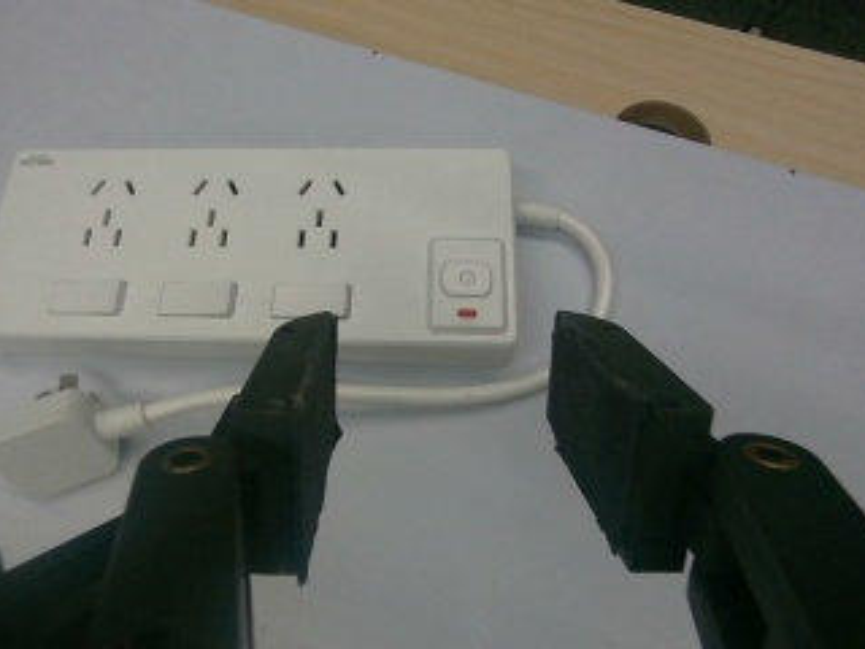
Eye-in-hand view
Input: If a gripper carried one of them right in front of its camera, which would leave less of the scene visible, the plug or the power strip?
Output: The power strip.
Input: Scanned at equal distance, which of the plug or the power strip would fill fewer pixels of a time-of-flight sensor's image?
Output: The plug.
